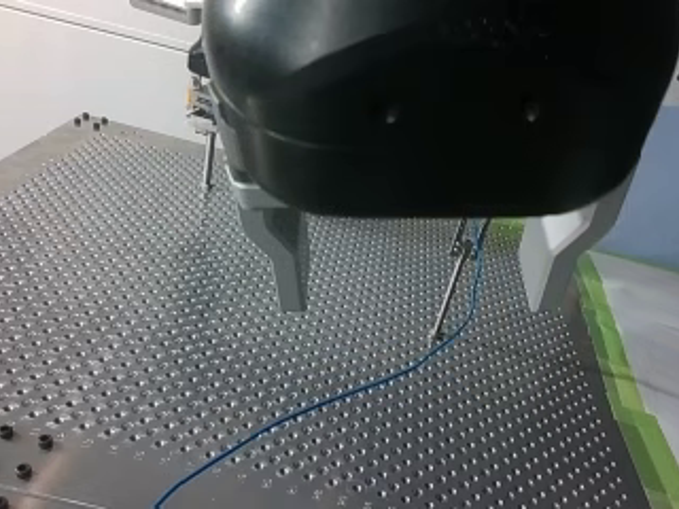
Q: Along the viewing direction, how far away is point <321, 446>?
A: 54.3 centimeters
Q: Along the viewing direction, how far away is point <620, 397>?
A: 69.7 centimeters
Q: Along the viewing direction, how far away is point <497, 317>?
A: 79.3 centimeters
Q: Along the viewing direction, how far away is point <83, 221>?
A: 78.3 centimeters
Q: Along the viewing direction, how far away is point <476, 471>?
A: 55.3 centimeters
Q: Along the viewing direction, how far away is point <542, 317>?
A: 81.5 centimeters
